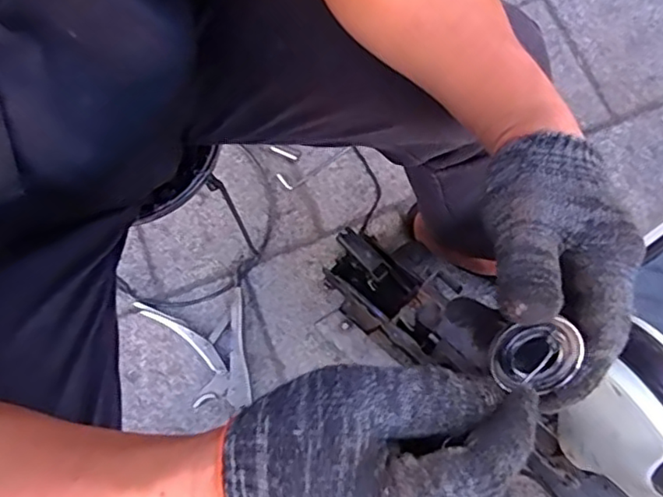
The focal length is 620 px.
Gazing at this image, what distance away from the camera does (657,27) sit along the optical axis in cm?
98.4

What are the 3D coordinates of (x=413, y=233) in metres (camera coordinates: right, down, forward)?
(0.121, -0.022, 0.908)

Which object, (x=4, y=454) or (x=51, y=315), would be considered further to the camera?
(x=51, y=315)

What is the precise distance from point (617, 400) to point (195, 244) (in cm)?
64.8

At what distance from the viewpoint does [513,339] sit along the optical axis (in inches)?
11.50

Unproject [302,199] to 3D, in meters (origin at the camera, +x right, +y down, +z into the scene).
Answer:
(-0.043, -0.075, 0.942)

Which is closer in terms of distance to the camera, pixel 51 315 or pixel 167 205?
pixel 51 315

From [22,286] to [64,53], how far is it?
8.01 inches

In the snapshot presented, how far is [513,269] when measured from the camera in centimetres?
29.5

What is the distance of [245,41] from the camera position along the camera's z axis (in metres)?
0.495

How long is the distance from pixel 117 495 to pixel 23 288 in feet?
0.762

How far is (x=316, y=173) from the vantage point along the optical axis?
948 mm

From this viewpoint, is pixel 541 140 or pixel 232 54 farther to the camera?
pixel 232 54

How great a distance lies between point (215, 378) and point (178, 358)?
61 mm

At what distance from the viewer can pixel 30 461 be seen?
0.304 meters

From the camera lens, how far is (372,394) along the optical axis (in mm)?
256

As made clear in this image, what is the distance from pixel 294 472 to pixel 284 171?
733 millimetres

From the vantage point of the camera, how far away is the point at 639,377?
1.252ft

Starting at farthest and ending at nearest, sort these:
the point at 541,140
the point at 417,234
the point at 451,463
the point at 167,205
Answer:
the point at 417,234 > the point at 167,205 > the point at 541,140 > the point at 451,463

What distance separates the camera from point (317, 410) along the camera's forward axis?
257 mm

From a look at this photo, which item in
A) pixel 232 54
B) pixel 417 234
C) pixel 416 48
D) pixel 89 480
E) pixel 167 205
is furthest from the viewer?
pixel 417 234

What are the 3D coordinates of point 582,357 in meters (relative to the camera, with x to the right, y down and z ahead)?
(0.123, 0.053, 0.295)

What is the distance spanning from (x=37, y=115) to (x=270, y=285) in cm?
58.9
